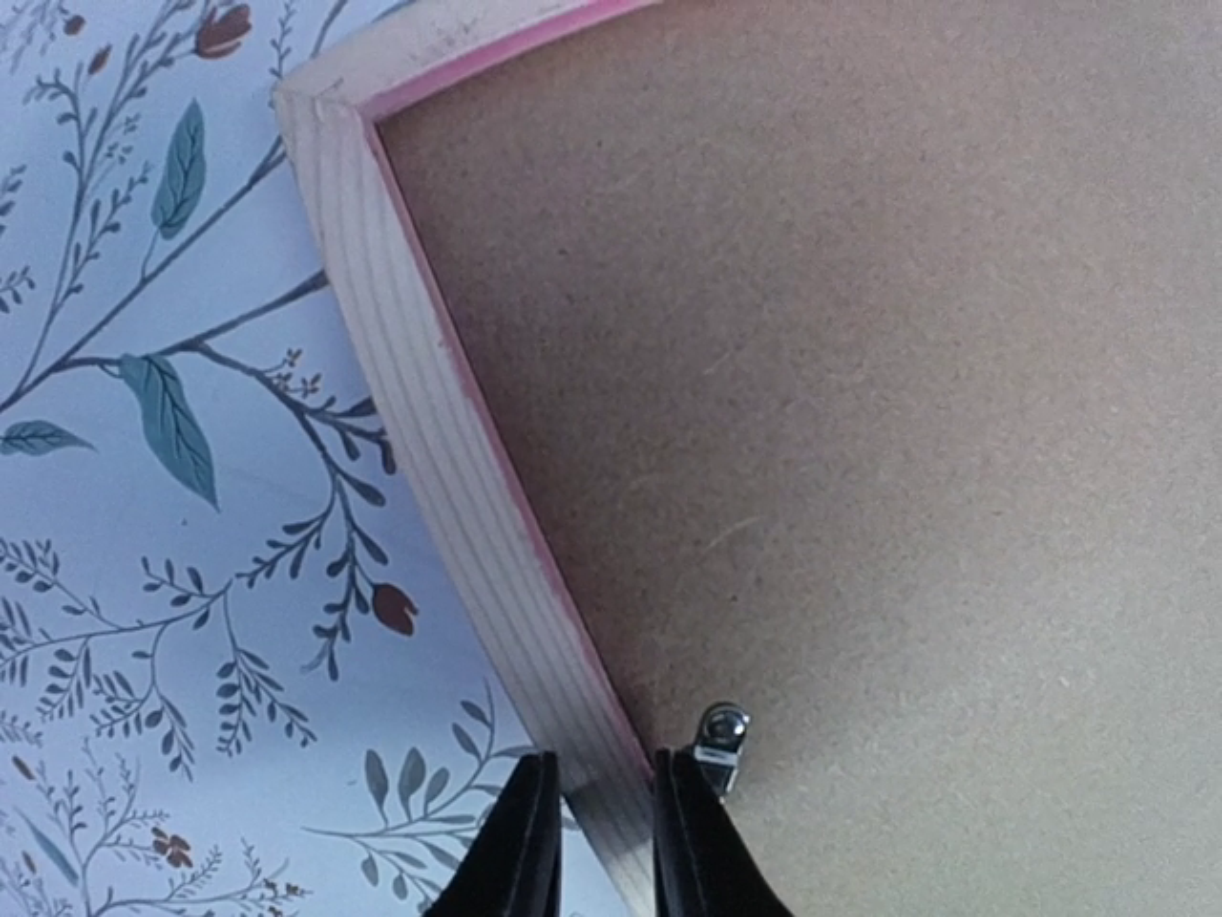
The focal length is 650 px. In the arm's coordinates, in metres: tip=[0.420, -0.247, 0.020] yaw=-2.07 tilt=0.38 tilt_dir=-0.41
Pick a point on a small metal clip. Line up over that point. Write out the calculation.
Small metal clip: pixel (718, 744)
Where the gripper would land: (610, 735)
Error right in the picture ≈ 0.021 m
Error up in the picture ≈ -0.002 m
Picture right, in the arm's axes = (cos(yaw), sin(yaw)) = (cos(-2.07), sin(-2.07)) = (-0.479, -0.878)
Picture up, in the arm's axes = (-sin(yaw), cos(yaw)) = (0.878, -0.479)
Move = error right × picture right + error up × picture up = 0.021 × (-0.479, -0.878) + (-0.002) × (0.878, -0.479) = (-0.012, -0.017) m
Goal = tip + move = (0.420, -0.247) + (-0.012, -0.017) = (0.408, -0.264) m
Length of the move = √((-0.012)² + (-0.017)²) = 0.021 m
Lined up already (within 0.02 m)? 0.021 ≥ 0.02, so no
